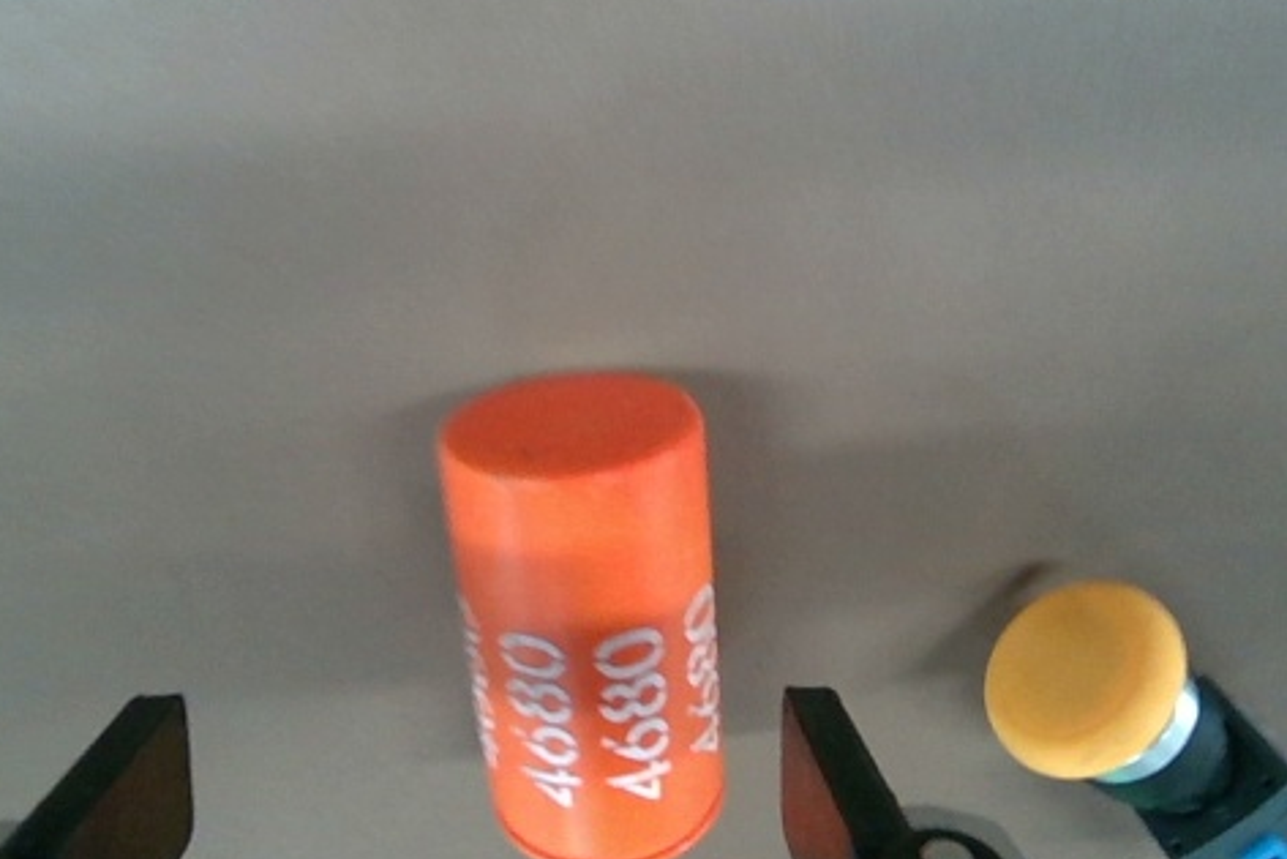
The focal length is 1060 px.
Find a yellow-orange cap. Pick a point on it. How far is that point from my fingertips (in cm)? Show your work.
Where the fingertips would meet: pixel (490, 720), depth ≈ 16.4 cm
Yellow-orange cap: pixel (1083, 683), depth ≈ 19.0 cm
Ahead = object depth - fingertip depth = 19.0 - 16.4 = 2.6 cm
Right of the fingertips ≈ 10.6 cm
Down from the fingertips ≈ 0.3 cm
Straight-line distance = sqrt(ahead^2 + right^2 + down^2) = sqrt(2.6^2 + 10.6^2 + 0.3^2) = 10.9 cm
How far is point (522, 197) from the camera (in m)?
0.19
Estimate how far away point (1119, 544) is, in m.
0.21
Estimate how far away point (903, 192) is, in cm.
18.8
